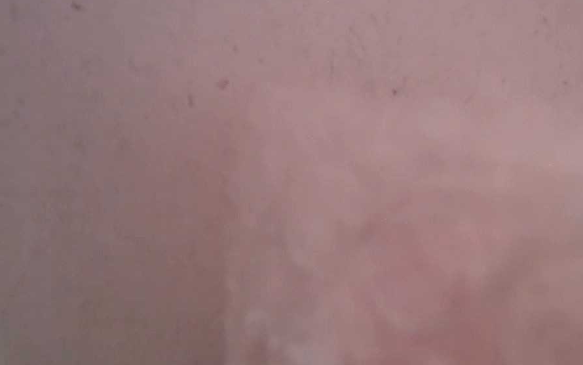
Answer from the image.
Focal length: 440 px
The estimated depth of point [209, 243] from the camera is 88 mm.
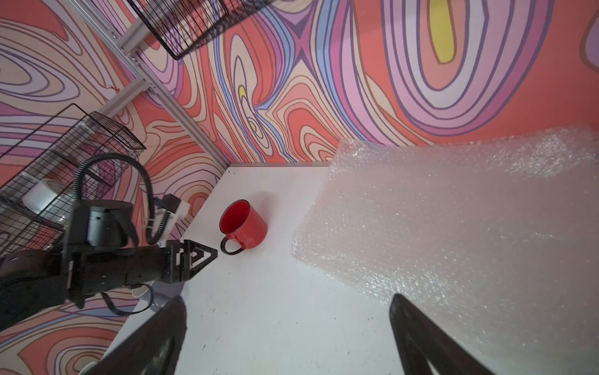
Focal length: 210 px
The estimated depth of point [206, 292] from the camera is 505 mm.
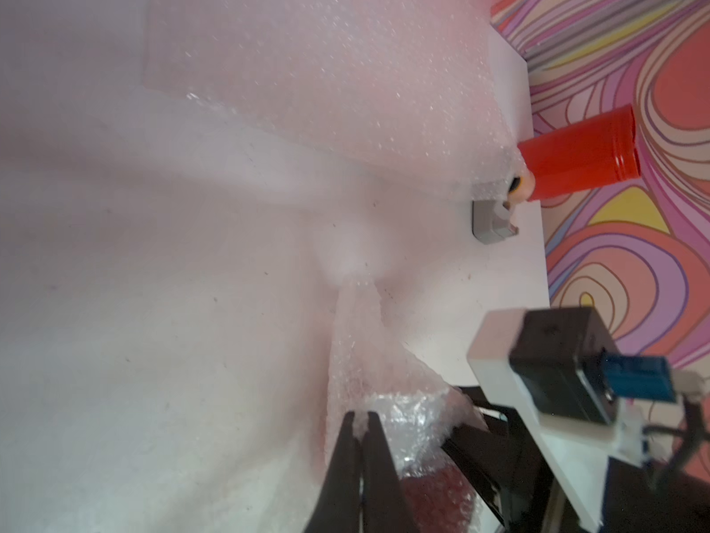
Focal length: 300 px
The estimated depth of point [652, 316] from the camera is 525 mm.
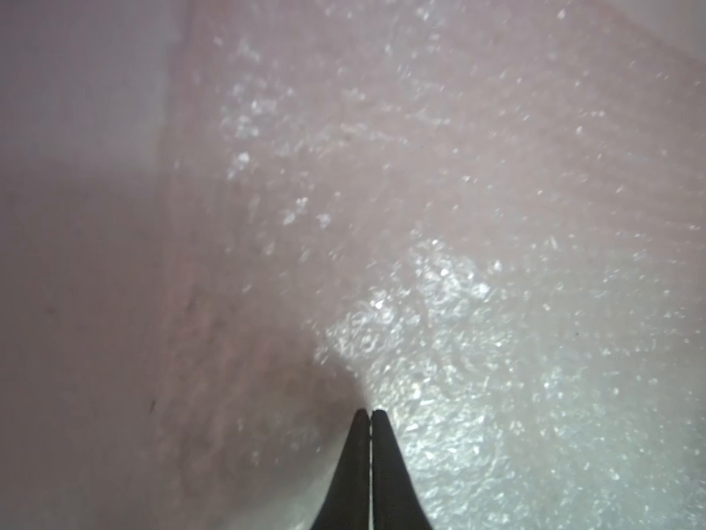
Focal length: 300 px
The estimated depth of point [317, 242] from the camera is 90 mm.
